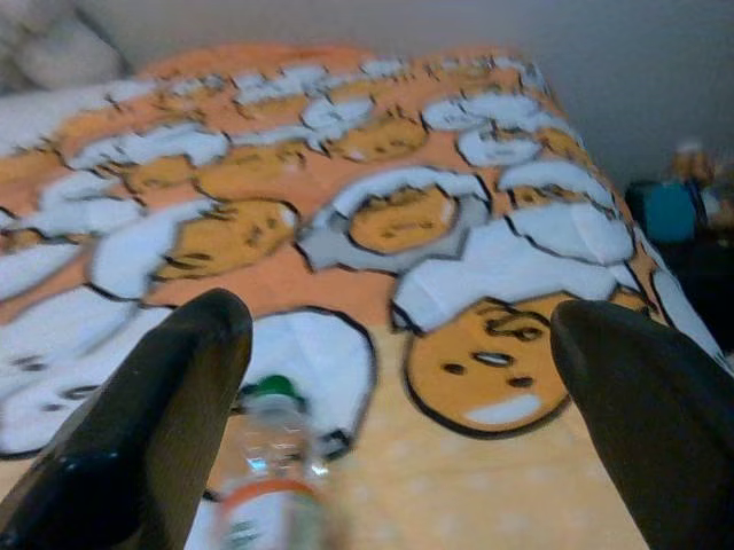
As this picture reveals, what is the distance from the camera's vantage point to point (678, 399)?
0.066m

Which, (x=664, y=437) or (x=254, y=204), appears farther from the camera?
(x=254, y=204)

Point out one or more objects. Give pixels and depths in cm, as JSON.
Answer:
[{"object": "bottle", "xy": [270, 482], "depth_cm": 22.8}]

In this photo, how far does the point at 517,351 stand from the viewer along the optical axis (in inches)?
12.09

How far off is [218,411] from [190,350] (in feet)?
0.060

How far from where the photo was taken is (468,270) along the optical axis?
0.382 metres

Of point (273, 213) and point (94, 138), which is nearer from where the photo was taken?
point (273, 213)

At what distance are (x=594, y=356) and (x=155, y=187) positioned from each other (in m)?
0.587

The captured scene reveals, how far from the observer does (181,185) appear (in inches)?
22.59

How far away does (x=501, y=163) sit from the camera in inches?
21.26

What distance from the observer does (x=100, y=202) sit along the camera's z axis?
0.557 meters

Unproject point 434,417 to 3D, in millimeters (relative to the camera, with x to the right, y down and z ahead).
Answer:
(39, 86, 273)

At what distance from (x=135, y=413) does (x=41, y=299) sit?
0.432 meters

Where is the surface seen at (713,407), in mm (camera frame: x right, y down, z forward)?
(46, 18, 62)

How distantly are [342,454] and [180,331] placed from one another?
0.202 m

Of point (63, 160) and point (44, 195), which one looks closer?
point (44, 195)

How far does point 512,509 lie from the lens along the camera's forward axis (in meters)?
0.228

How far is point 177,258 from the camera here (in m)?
0.440
